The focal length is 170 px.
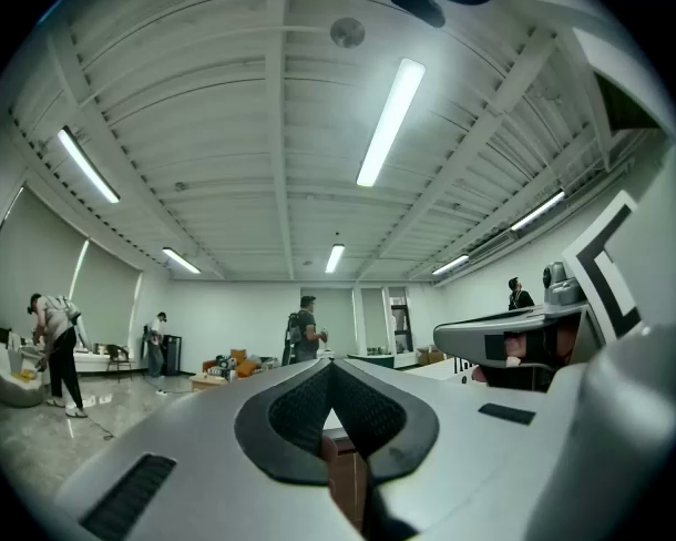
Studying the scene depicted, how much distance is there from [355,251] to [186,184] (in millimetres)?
3146

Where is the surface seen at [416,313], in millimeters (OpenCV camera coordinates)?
(2506, 1355, 5000)

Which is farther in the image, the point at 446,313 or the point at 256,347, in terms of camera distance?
the point at 446,313

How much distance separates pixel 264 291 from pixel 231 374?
2617mm

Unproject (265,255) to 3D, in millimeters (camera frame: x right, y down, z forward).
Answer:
(-1601, -337, 3496)

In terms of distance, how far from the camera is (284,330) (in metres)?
4.06

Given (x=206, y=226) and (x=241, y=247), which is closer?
(x=206, y=226)

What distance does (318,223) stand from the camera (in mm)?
2624

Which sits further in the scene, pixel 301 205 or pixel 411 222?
pixel 411 222

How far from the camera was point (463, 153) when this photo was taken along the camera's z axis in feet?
4.50

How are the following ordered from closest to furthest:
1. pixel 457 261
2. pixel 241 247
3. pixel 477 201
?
pixel 477 201 → pixel 241 247 → pixel 457 261

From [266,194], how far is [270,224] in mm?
652

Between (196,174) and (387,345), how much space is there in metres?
5.55

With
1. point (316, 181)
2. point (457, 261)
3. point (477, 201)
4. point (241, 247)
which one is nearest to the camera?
point (316, 181)

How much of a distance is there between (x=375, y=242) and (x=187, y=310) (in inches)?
200.78

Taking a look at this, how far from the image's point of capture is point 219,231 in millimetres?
2497

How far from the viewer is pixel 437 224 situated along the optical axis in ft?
9.18

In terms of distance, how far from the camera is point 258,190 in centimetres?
186.0

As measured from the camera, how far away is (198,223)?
7.230ft

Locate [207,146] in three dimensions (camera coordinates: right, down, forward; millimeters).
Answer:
(-1284, -1255, 1182)

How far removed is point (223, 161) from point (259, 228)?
51.61 inches

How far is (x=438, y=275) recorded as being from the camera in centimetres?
533.4

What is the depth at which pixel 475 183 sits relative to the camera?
1.86 meters
